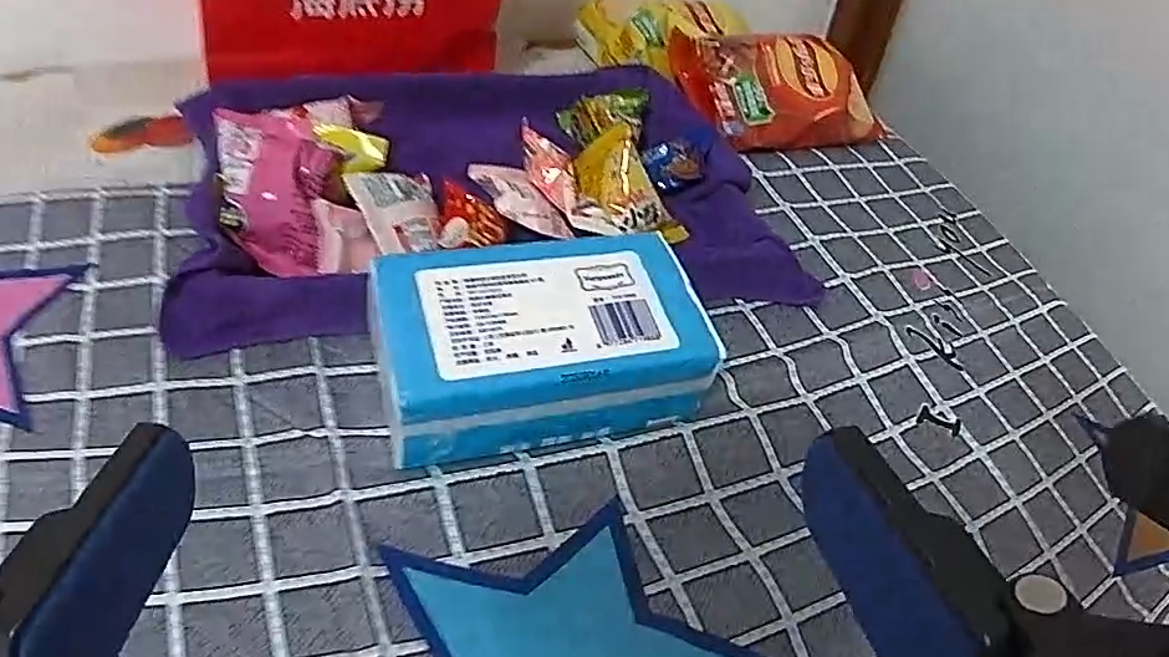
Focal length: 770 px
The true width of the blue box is 97 mm.
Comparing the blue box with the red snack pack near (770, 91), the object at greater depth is the red snack pack.
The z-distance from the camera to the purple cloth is 555 mm.
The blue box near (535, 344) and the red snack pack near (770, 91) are 357 mm apart.
